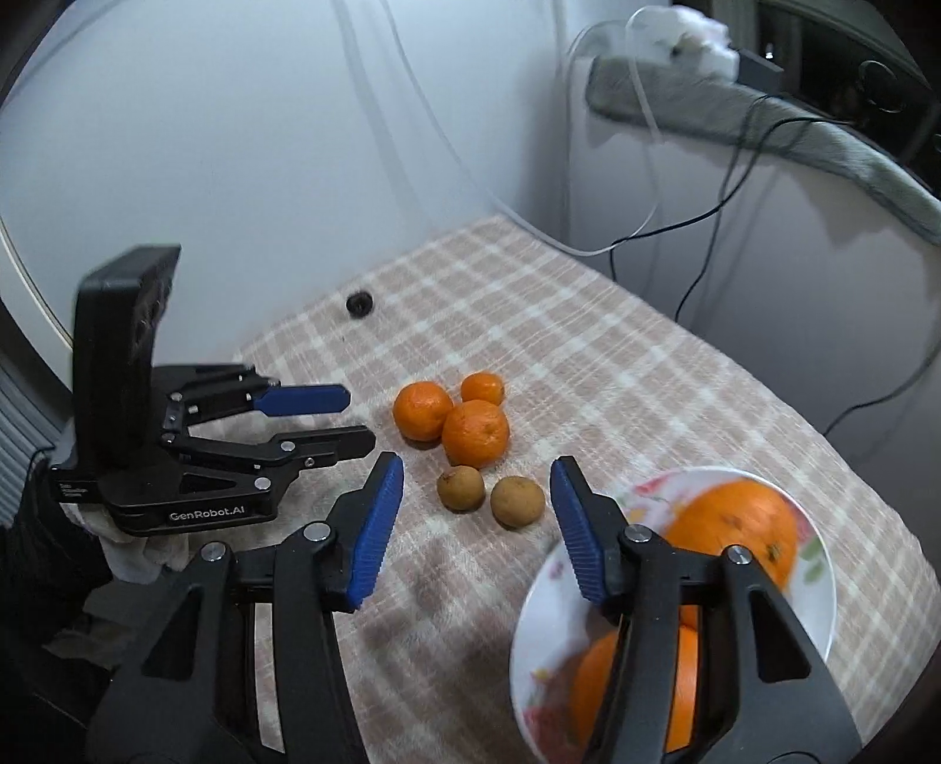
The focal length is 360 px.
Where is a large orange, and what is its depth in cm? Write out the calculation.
Pixel: (475, 436)
Edge pixels: (469, 465), (481, 400)
Apparent size = sqrt((481 - 469)^2 + (465 - 400)^2) = 66 px
Actual size: about 3.7 cm
Distance = focal length * actual size / apparent size = 360 * 3.7 / 66 = 20.2 cm
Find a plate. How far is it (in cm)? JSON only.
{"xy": [557, 625], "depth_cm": 13.1}
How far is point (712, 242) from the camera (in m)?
0.327
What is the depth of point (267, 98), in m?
0.198
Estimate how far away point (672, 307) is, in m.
0.429
